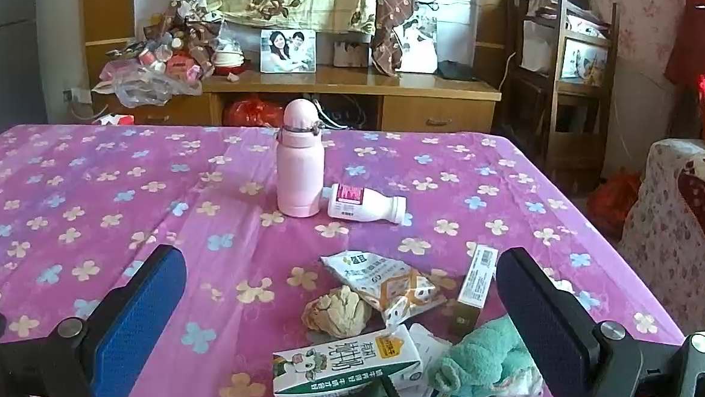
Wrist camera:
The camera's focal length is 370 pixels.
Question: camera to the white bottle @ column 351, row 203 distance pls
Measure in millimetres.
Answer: 512 millimetres

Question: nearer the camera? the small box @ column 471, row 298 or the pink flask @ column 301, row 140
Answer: the small box

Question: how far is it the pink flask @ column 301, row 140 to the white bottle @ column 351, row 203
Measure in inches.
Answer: 4 inches

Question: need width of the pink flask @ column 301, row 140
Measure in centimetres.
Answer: 6 centimetres

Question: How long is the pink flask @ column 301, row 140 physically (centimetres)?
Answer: 17 centimetres

